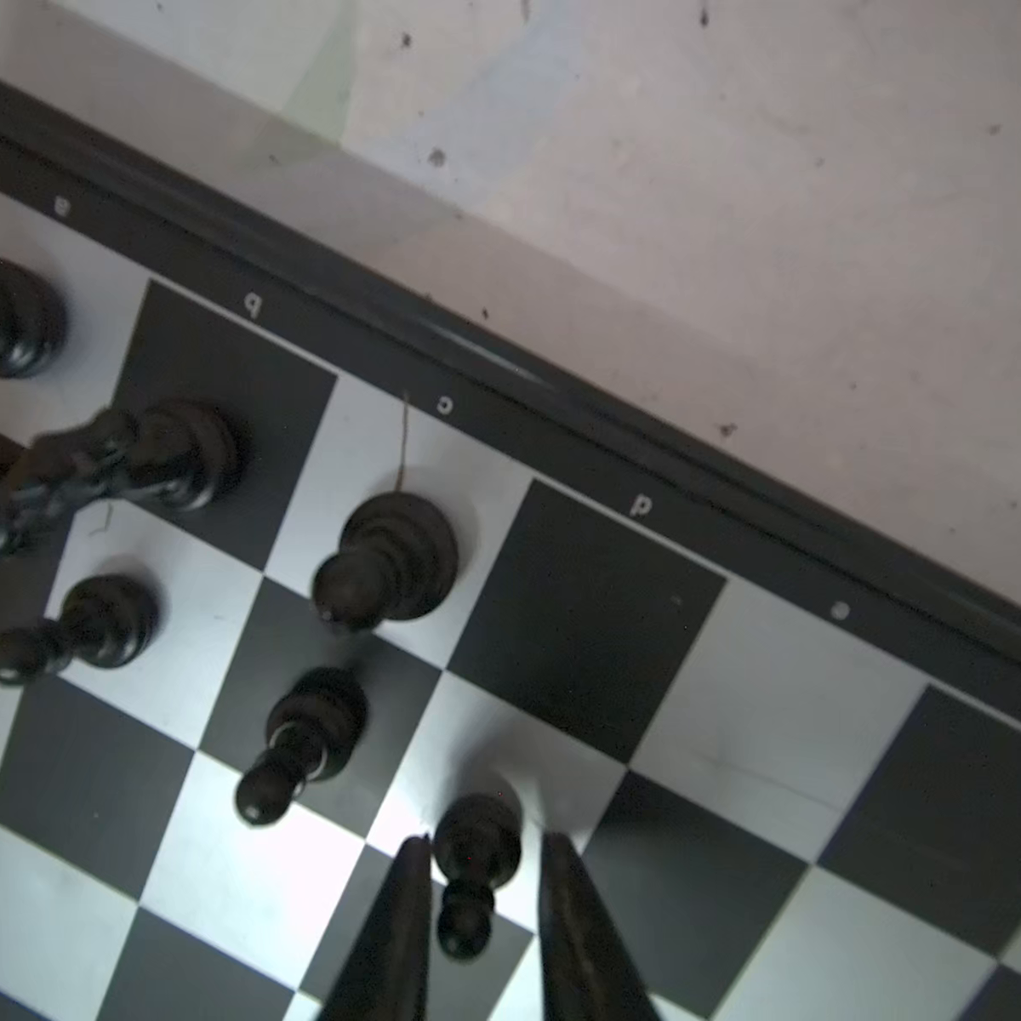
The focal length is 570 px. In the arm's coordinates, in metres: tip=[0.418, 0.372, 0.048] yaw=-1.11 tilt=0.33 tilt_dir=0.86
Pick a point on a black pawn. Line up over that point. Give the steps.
Black pawn: pixel (471, 875)
Where the gripper would land: (476, 868)
Gap right in the image ~ 0.000 m
Gap up in the image ~ 0.002 m
Image right, in the arm's axes = (cos(yaw), sin(yaw)) = (cos(-1.11), sin(-1.11)) = (0.445, -0.896)
Image up, in the arm's axes = (-sin(yaw), cos(yaw)) = (0.896, 0.445)
Move = gap right * image right + gap up * image up = 0.000 * (0.445, -0.896) + 0.002 * (0.896, 0.445) = (0.002, 0.001) m
Target = tip + move = (0.418, 0.372) + (0.002, 0.001) = (0.420, 0.373) m
Distance to move = sqrt(0.002**2 + 0.001**2) = 0.002 m
Lined up before moving (within 0.02 m)? 0.002 < 0.02, so yes
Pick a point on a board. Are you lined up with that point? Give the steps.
Board: pixel (584, 618)
Where the gripper would land: (476, 868)
Gap right in the image ~ 0.016 m
Gap up in the image ~ 0.038 m
Image right, in the arm's axes = (cos(yaw), sin(yaw)) = (cos(-1.11), sin(-1.11)) = (0.445, -0.896)
Image up, in the arm's axes = (-sin(yaw), cos(yaw)) = (0.896, 0.445)
Move = gap right * image right + gap up * image up = 0.016 * (0.445, -0.896) + 0.038 * (0.896, 0.445) = (0.041, 0.003) m
Target = tip + move = (0.418, 0.372) + (0.041, 0.003) = (0.459, 0.375) m
Distance to move = sqrt(0.041**2 + 0.003**2) = 0.041 m
Lined up (within 0.02 m)? 0.041 >= 0.02, so no
